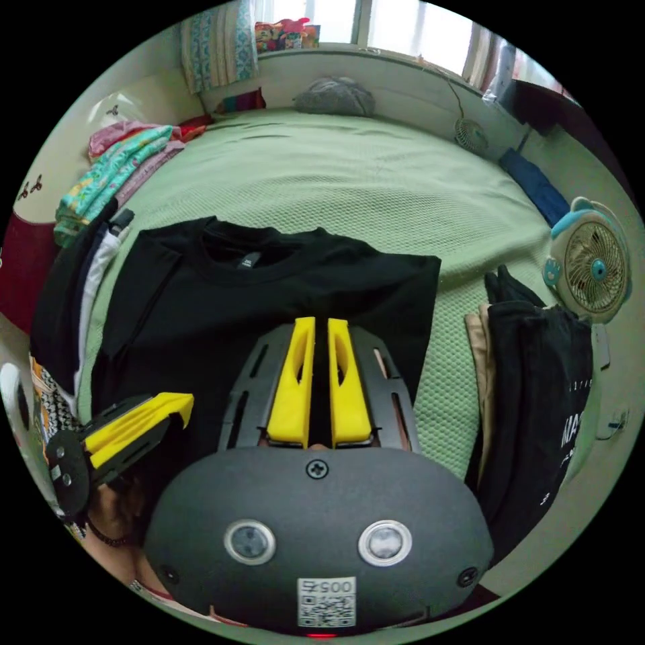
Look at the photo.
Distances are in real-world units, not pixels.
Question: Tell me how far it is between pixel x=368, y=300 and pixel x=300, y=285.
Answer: 0.068 m

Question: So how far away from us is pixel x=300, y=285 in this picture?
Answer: 0.182 m

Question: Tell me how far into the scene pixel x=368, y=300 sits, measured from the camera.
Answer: 0.179 m

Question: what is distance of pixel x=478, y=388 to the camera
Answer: 0.159 m

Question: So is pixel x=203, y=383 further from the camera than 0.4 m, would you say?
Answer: no

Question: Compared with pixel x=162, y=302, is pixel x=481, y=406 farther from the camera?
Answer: no

